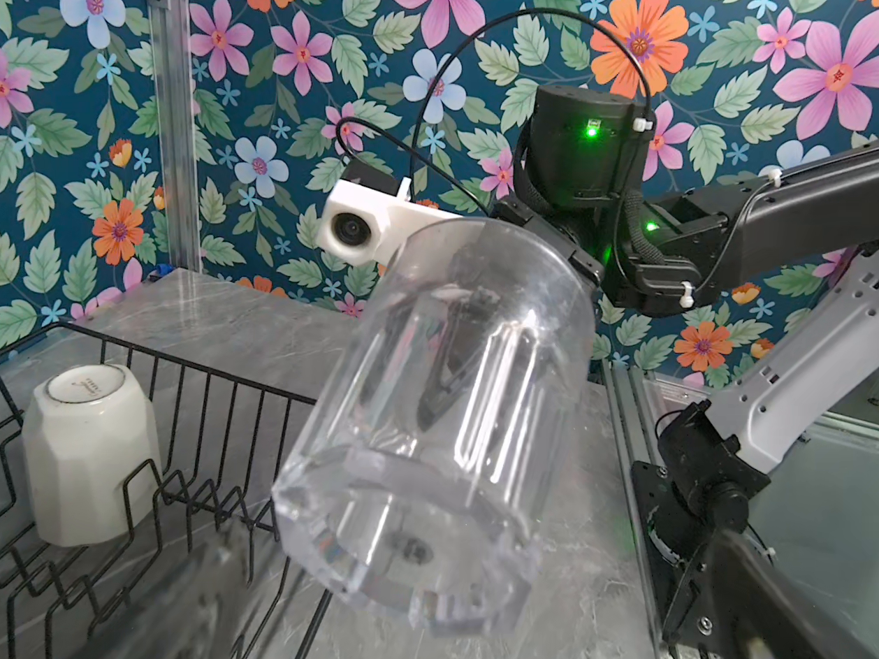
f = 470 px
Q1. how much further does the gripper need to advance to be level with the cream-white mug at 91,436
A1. 19.4 cm more.

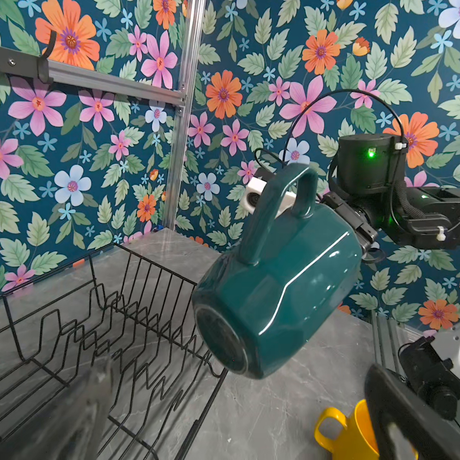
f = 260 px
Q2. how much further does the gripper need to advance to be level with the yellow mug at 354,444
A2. 12.5 cm more.

